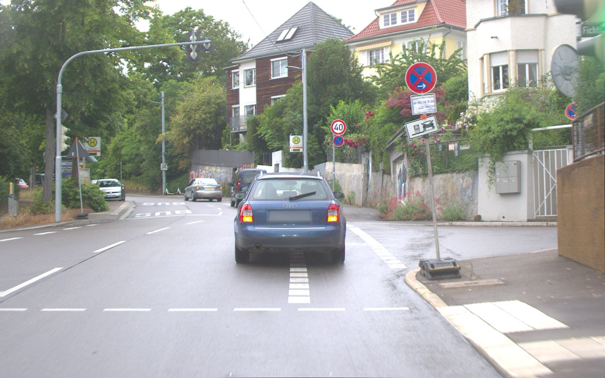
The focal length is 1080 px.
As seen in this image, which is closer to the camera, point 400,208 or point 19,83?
point 400,208

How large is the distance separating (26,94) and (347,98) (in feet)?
79.4

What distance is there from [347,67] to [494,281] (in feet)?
155

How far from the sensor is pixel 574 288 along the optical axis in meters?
12.4

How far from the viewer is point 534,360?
8.15 m

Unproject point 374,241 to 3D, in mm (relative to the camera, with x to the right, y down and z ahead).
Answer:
(1454, 1100, 21271)

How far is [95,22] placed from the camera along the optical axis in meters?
43.0

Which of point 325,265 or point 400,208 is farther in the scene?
point 400,208

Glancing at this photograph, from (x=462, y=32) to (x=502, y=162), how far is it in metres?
44.8

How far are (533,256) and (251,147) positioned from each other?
193ft

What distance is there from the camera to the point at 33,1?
3815cm

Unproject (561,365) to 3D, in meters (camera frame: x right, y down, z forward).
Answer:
(1.90, 1.30, 7.87)

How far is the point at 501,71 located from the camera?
160 feet

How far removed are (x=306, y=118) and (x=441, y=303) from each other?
48.7 metres

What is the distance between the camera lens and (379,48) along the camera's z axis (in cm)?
7771

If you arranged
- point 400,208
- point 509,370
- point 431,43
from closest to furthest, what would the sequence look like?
point 509,370, point 400,208, point 431,43

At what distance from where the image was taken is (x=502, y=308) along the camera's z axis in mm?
11097

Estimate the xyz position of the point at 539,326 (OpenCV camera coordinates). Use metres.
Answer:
(2.15, 1.26, 9.72)

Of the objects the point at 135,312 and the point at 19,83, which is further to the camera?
the point at 19,83

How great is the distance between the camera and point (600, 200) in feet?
45.3

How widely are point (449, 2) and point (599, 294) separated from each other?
65.9 metres

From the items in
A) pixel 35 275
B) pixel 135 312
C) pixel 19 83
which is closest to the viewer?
pixel 135 312

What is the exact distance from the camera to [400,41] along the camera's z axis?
75.9m
